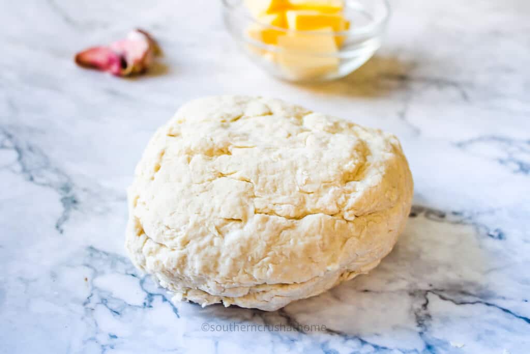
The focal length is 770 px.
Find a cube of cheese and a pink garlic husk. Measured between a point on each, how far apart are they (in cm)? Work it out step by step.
Cube of cheese: pixel (308, 54), depth ≈ 52.8 cm
Pink garlic husk: pixel (122, 54), depth ≈ 57.2 cm
Difference across the image ≈ 13.6 cm
Depth difference = 57.2 − 52.8 = 4.4 cm
Total distance = √(difference across the image² + depth difference²) = √(13.6² + 4.4²) = 14.3 cm
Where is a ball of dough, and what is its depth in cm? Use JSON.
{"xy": [263, 202], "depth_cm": 39.8}
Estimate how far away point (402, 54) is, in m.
0.605
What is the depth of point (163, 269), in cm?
39.5
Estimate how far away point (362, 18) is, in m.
0.598
